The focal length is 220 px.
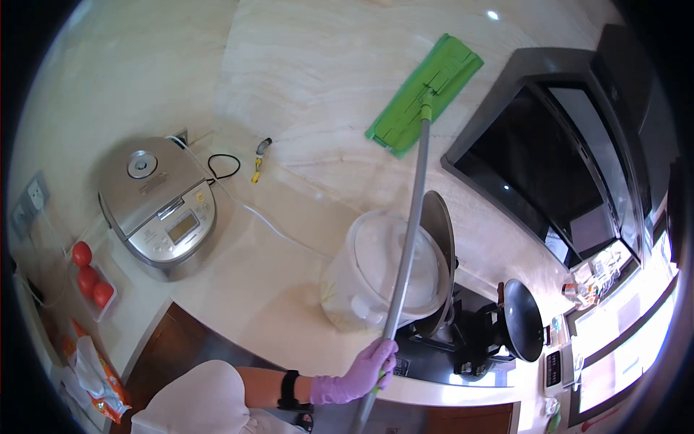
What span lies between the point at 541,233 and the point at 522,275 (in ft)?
3.27

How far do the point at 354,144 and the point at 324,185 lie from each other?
0.20 meters

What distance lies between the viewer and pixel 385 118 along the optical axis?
581mm

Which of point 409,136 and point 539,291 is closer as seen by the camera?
point 409,136

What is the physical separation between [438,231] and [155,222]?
663mm

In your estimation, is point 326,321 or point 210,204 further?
point 326,321

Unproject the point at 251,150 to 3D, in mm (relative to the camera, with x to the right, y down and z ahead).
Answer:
(-367, -242, 781)

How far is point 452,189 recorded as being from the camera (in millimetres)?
681

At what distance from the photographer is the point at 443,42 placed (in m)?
0.40

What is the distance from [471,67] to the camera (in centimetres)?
41.6

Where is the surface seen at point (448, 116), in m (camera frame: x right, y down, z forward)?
(0.292, -0.276, 0.545)

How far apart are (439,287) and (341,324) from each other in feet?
0.84

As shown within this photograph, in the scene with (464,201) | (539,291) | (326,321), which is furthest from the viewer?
(539,291)

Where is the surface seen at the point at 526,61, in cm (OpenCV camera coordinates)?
(41.7, -35.2, 28.6)

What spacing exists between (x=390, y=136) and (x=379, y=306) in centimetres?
45.4

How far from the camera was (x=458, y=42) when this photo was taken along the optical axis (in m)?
0.39

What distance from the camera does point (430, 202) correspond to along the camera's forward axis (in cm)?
54.8

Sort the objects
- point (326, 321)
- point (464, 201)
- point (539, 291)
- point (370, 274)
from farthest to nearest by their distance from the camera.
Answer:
1. point (539, 291)
2. point (464, 201)
3. point (326, 321)
4. point (370, 274)

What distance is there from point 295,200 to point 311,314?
0.42m

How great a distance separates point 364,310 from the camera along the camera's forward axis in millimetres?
414

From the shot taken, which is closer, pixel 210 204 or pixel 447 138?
pixel 210 204

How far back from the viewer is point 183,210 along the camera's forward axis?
369 mm

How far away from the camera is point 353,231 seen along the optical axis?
1.547 ft
